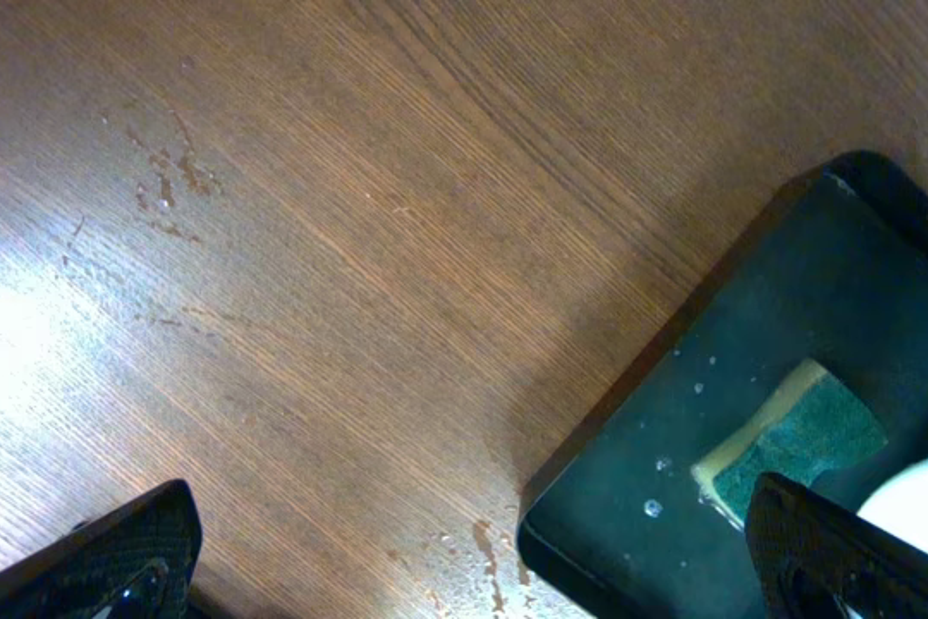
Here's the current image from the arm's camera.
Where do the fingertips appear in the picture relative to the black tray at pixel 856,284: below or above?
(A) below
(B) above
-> A
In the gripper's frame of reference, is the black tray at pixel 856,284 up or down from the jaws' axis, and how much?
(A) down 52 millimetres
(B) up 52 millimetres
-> A
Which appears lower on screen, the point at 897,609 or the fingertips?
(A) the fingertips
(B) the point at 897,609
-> B
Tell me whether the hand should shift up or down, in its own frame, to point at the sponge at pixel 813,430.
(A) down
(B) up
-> A
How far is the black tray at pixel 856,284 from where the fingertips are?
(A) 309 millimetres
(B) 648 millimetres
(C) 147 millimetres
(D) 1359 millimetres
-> A
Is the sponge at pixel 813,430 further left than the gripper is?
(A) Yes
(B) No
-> B
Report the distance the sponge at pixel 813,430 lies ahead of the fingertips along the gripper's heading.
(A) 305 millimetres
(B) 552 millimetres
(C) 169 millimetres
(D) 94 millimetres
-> C
